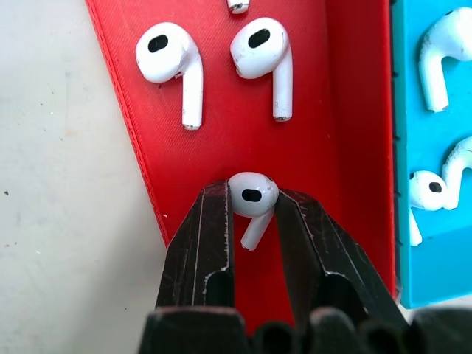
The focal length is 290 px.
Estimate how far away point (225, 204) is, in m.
0.080
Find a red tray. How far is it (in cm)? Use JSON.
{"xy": [330, 154], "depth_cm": 10.3}
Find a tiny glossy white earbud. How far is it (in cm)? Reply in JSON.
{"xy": [254, 192], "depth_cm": 8.8}
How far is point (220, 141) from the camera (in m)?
0.099
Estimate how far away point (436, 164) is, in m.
0.109
